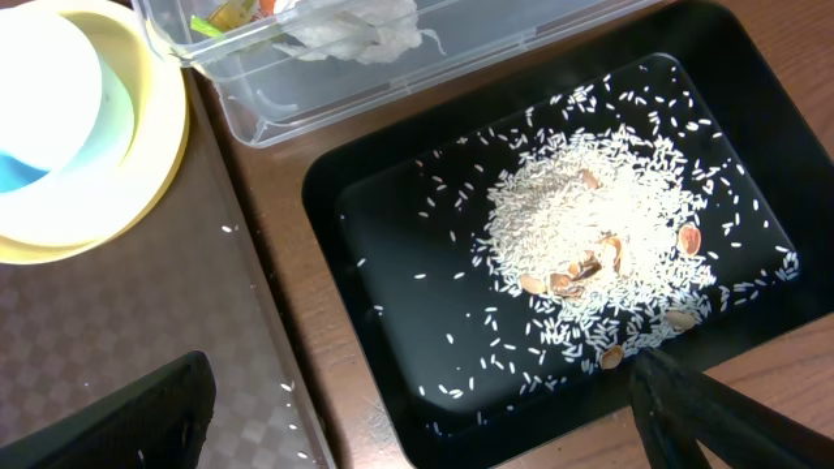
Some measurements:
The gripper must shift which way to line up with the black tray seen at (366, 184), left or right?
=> Left, no doubt.
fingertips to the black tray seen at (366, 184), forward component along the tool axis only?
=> That'd be 191 millimeters.
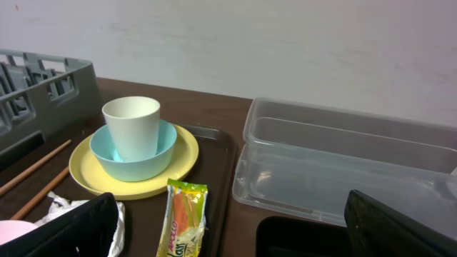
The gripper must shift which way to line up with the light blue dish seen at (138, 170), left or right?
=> Left, no doubt.
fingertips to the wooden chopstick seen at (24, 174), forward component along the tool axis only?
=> That'd be 186 millimeters.
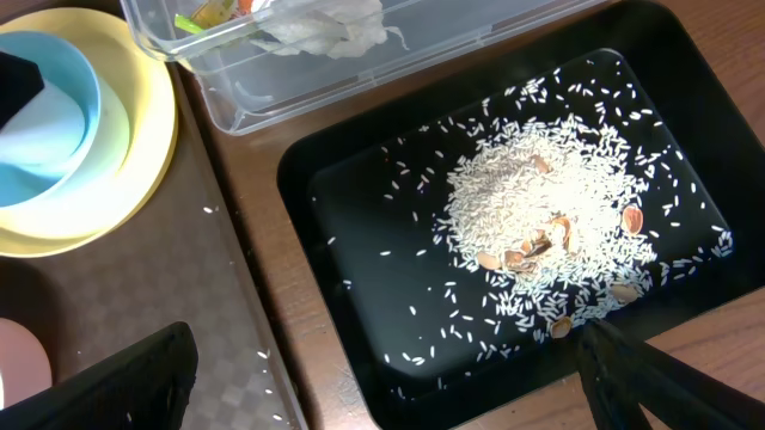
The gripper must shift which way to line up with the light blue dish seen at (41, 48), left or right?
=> Left, no doubt.
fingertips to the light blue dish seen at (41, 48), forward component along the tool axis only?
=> That'd be 201 millimeters.
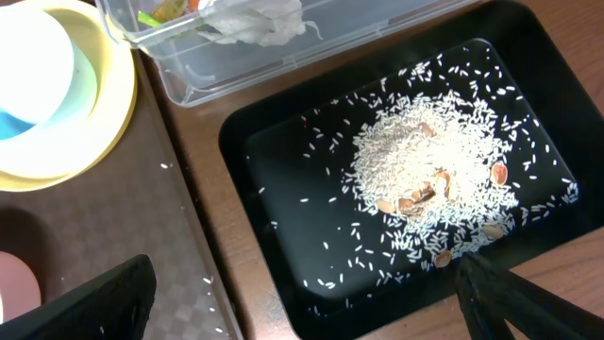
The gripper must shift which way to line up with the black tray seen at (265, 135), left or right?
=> Left, no doubt.
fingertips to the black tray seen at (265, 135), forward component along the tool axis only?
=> That'd be 189 millimeters.
